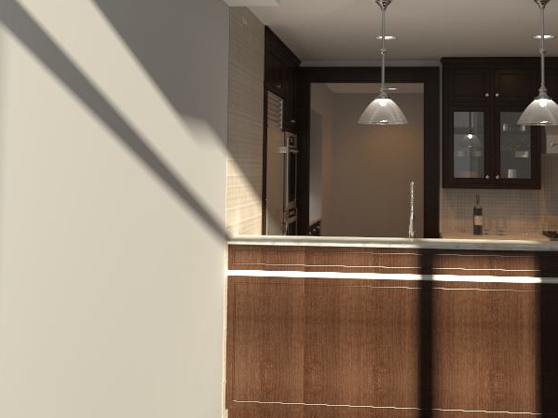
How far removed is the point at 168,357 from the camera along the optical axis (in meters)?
3.81

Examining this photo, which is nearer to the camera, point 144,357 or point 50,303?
point 50,303

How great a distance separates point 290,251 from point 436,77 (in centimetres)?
372

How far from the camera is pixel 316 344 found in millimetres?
4971

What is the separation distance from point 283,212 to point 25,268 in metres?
5.00

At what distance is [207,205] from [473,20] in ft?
8.40

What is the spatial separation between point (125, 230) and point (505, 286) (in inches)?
98.9

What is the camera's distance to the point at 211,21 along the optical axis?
4.43 m

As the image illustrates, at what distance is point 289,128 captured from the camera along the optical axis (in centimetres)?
758

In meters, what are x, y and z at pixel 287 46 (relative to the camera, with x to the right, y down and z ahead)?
(0.07, -1.43, 7.15)

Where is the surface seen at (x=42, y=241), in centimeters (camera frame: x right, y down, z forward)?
(-68, 9, 245)

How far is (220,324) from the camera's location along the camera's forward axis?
487cm

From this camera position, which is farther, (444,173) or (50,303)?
(444,173)

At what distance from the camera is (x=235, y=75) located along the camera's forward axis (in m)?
5.07

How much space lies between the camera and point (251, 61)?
221 inches

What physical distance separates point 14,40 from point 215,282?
2.68m

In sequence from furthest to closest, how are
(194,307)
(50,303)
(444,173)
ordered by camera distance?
1. (444,173)
2. (194,307)
3. (50,303)

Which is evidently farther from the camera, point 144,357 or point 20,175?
point 144,357

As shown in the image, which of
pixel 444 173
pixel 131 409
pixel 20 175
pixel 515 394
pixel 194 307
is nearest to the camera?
pixel 20 175

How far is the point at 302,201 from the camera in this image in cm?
826

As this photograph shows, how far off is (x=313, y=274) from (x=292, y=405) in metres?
0.77

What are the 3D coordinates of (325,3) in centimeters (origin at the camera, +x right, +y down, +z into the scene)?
(30, -133, 521)

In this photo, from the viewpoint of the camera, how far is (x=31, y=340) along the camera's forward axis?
2.41 m
